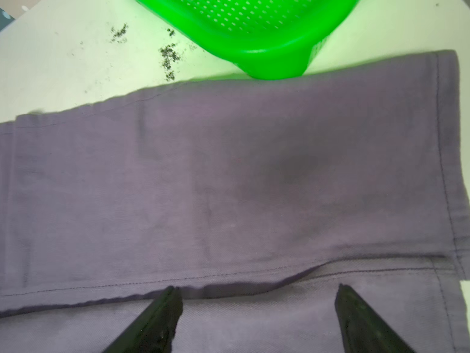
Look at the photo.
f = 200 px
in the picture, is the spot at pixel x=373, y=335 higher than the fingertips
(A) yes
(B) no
(B)
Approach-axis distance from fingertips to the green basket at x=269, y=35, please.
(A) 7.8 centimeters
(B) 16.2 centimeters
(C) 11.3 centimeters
(A)
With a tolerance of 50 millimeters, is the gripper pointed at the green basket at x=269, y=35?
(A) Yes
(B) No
(B)
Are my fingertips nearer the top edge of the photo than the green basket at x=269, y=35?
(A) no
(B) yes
(A)
